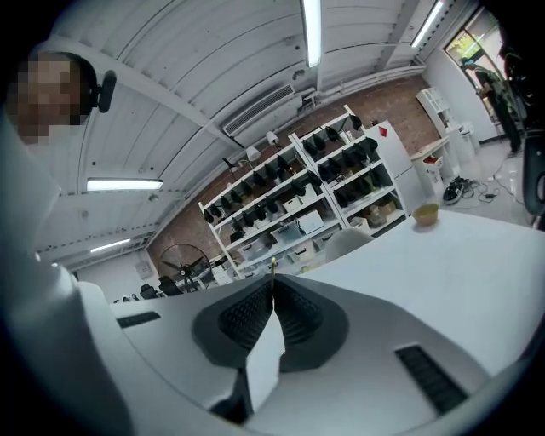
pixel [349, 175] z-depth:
2.00 m
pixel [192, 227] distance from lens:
3.81 m
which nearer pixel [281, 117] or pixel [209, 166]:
Pixel [281, 117]
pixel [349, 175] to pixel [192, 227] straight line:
4.49 m
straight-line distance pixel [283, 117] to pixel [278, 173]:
1.34 m
